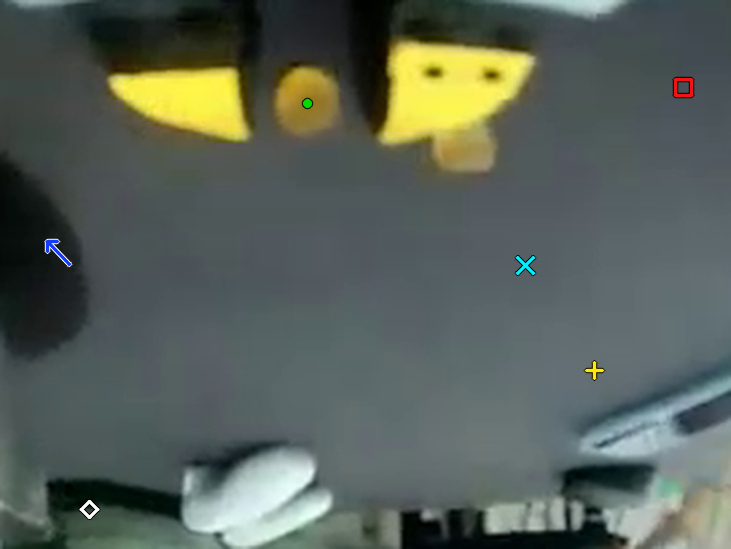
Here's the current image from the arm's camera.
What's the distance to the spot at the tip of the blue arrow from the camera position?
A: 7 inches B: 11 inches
A

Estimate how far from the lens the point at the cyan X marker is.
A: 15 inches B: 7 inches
B

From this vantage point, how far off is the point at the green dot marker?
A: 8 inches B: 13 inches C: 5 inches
C

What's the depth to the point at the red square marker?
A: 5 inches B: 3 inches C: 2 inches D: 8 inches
A

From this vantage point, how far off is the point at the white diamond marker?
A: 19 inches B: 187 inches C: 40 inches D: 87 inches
A

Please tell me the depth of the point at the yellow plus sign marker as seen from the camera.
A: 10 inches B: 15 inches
A

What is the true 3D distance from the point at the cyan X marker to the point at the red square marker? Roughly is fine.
3 inches

